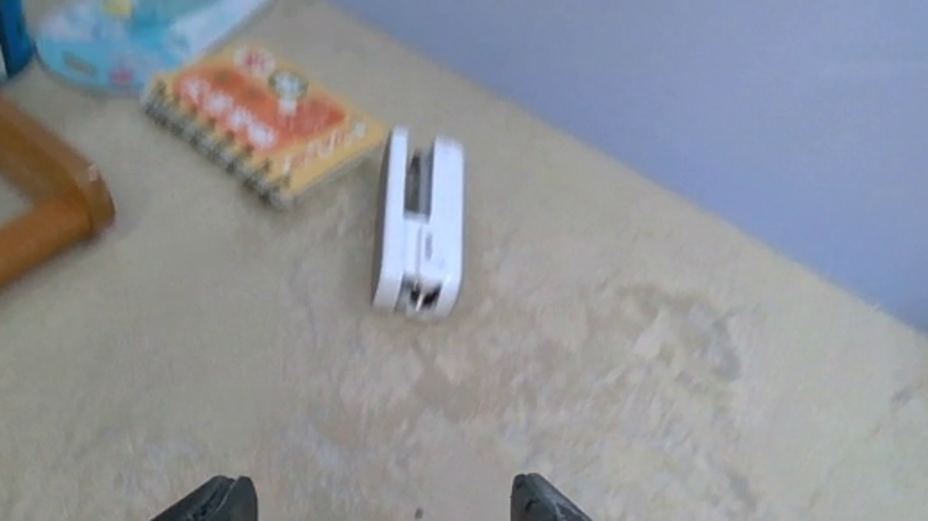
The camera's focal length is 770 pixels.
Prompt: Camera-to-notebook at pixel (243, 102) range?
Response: 15.7 inches

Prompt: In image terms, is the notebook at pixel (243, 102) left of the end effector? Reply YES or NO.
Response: YES

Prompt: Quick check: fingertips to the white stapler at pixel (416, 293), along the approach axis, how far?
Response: 7.0 inches

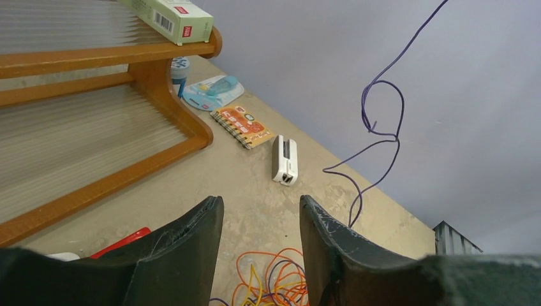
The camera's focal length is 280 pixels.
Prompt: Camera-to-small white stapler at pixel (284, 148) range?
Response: 19.9 inches

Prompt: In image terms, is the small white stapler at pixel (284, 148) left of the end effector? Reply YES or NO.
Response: NO

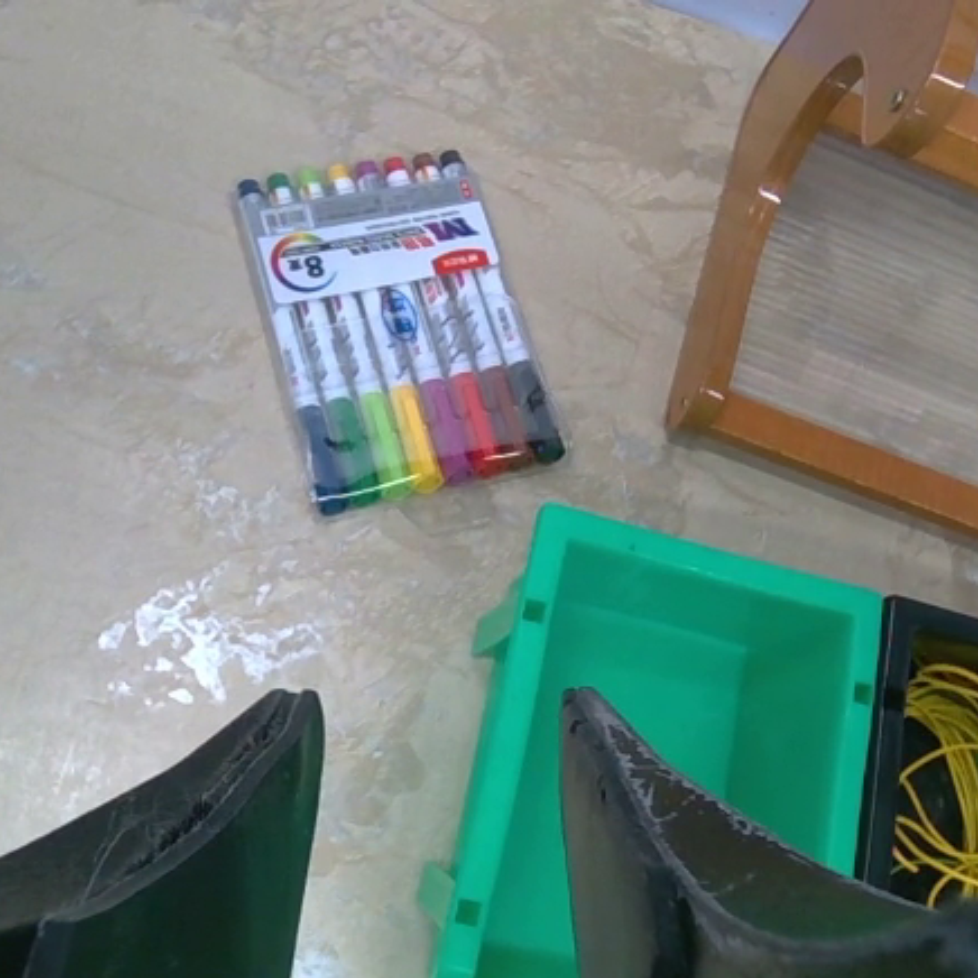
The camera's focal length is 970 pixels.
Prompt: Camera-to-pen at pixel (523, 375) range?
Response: 15.2 inches

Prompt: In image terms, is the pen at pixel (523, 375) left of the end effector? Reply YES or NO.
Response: NO

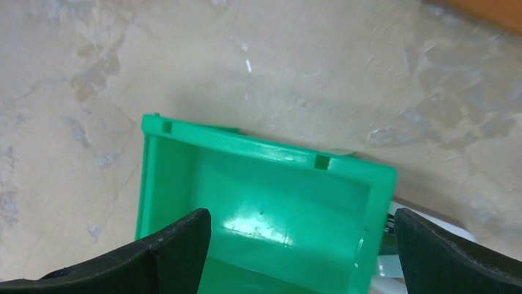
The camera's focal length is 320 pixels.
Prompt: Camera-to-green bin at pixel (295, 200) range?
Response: 9.5 inches

